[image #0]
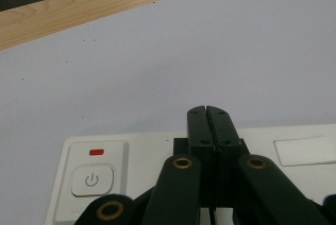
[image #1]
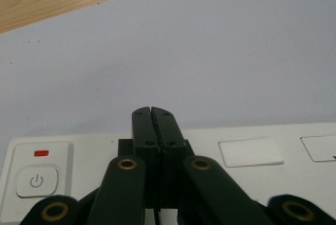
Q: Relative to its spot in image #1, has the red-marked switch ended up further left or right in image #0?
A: Right
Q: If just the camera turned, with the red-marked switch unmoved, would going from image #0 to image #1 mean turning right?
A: Yes
